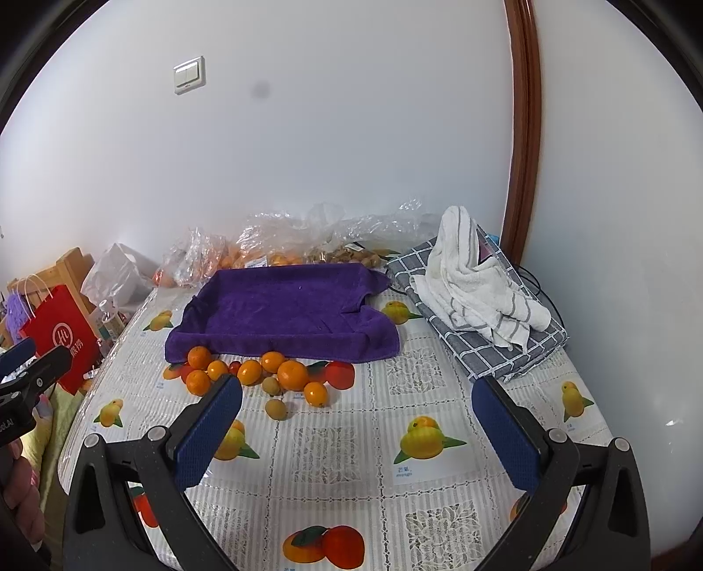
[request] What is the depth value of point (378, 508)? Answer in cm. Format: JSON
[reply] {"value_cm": 21.7}
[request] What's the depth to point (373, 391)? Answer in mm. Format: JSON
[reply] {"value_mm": 348}
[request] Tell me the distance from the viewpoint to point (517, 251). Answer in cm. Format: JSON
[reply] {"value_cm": 63.3}
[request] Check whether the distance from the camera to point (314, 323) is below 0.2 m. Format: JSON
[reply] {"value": false}
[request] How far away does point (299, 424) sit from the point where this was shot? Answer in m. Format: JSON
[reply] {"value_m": 0.309}
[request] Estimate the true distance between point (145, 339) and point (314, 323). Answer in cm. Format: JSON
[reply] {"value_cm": 36.6}
